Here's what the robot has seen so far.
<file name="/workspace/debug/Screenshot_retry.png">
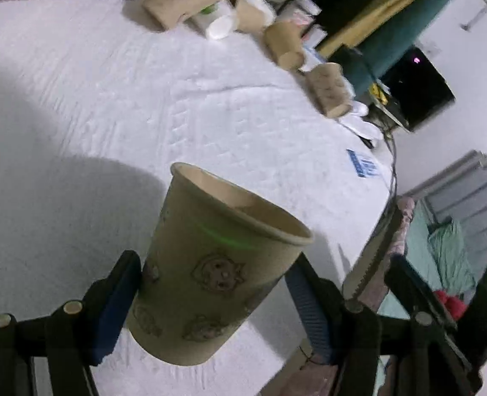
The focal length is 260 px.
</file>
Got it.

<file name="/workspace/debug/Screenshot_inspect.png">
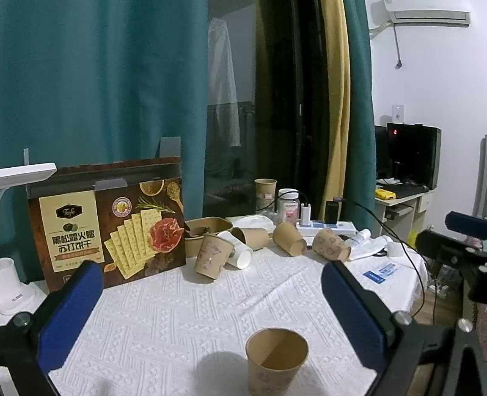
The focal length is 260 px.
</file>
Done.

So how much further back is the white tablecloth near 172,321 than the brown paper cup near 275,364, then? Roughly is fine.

11 cm

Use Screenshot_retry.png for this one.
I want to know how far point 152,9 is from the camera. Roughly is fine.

24 cm

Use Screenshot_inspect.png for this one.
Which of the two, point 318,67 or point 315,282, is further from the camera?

point 318,67

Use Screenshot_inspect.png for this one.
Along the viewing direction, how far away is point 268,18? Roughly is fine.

127 cm

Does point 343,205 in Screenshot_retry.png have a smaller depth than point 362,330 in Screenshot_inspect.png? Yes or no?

no

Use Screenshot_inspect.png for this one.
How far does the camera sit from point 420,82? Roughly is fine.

167 cm

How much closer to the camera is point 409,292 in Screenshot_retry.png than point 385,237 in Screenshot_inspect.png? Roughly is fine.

53 cm

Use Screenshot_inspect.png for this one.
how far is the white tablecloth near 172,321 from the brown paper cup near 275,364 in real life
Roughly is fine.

20 cm

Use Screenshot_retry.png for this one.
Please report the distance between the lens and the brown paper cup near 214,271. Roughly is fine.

9 cm

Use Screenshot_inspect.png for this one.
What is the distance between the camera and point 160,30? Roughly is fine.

52 cm

